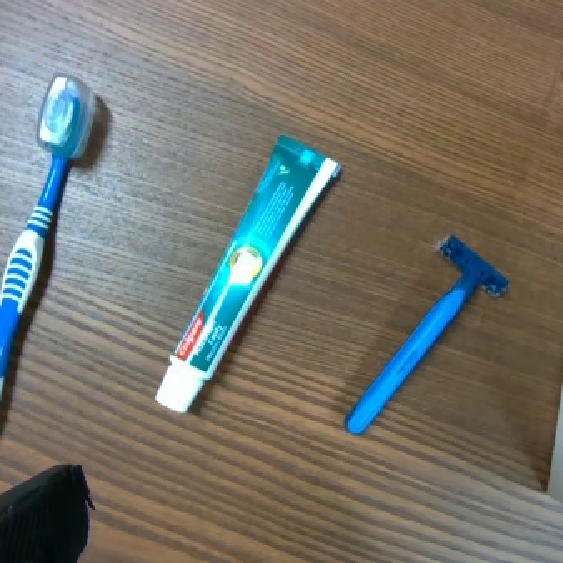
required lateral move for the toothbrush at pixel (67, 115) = Left
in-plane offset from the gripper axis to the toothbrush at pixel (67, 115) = 5.0 inches to the left; 1.6 inches up
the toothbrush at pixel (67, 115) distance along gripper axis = 7.1 inches
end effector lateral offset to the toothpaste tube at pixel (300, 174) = 1.0 inches to the left
